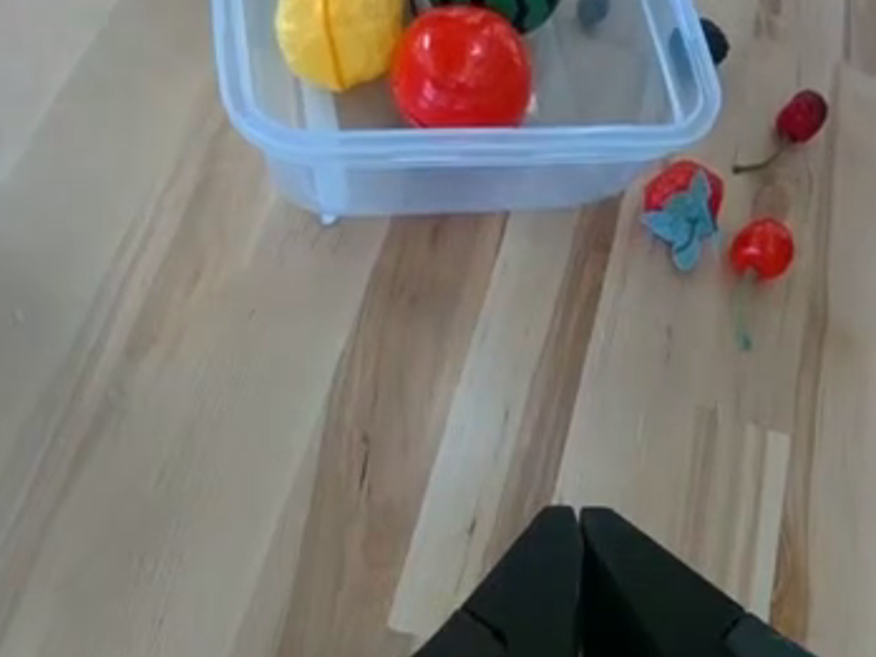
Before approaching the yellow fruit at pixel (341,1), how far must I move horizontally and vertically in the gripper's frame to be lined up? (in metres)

left 0.077 m and up 0.095 m

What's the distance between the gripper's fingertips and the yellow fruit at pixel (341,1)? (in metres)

about 0.270 m

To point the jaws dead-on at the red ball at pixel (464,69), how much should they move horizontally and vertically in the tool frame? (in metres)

left 0.031 m and up 0.070 m

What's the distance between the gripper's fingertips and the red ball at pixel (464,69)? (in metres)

about 0.243 m

